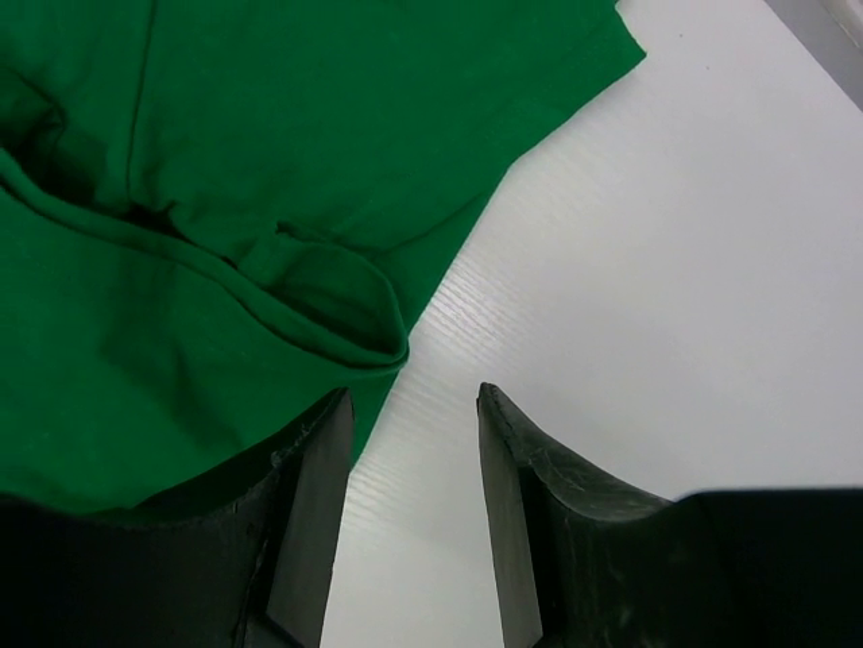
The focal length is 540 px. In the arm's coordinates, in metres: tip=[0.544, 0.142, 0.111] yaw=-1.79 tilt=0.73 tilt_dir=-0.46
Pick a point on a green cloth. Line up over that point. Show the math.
Green cloth: pixel (250, 182)
Going straight down, the gripper lands at: (390, 355)
Gap right in the picture ≈ -0.047 m
Gap up in the picture ≈ 0.063 m
Picture right, in the arm's axes = (cos(yaw), sin(yaw)) = (cos(-1.79), sin(-1.79)) = (-0.217, -0.976)
Picture up, in the arm's axes = (-sin(yaw), cos(yaw)) = (0.976, -0.217)
Move = gap right * picture right + gap up * picture up = -0.047 * (-0.217, -0.976) + 0.063 * (0.976, -0.217) = (0.072, 0.032) m
Target = tip + move = (0.544, 0.142) + (0.072, 0.032) = (0.616, 0.174) m
Length of the move = sqrt(0.072^2 + 0.032^2) = 0.079 m
Lined up to begin with (within 0.02 m)? 0.079 >= 0.02, so no
